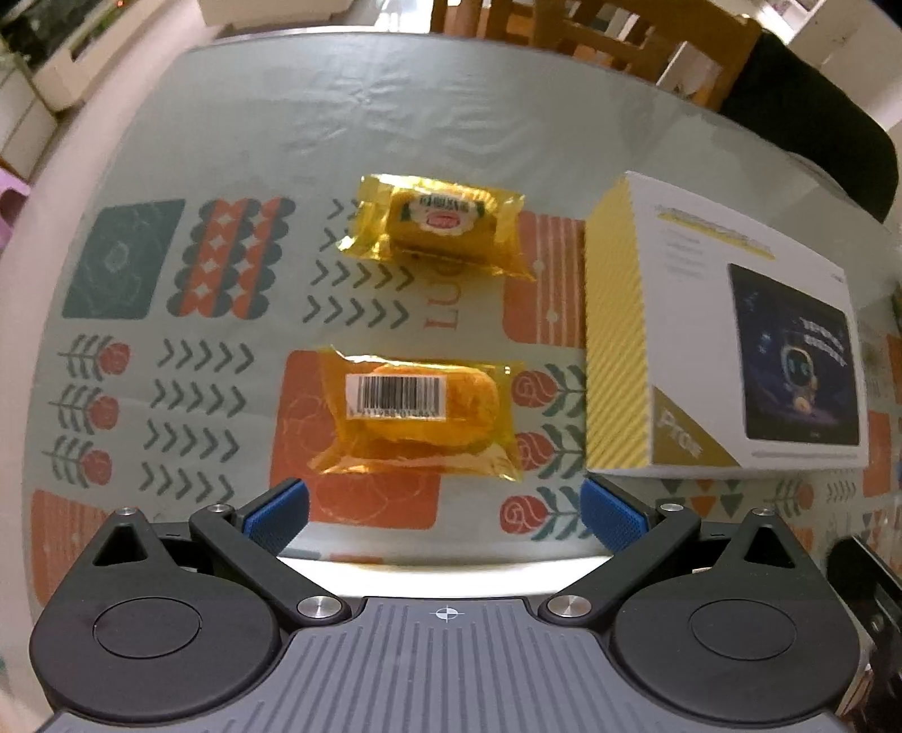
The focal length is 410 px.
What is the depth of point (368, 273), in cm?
26.1
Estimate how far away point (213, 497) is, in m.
0.22
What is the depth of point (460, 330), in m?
0.26
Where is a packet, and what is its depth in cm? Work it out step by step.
Pixel: (402, 416)
Edge pixels: (331, 411), (512, 418)
Size in the image = sqrt((512 - 331)^2 + (418 - 411)^2) = 181 px
True size ≈ 9.8 cm
Distance from the camera = focal length * true size / size in the image = 410 * 9.8 / 181 = 22.2 cm
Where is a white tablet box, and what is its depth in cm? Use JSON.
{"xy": [725, 354], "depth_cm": 19.9}
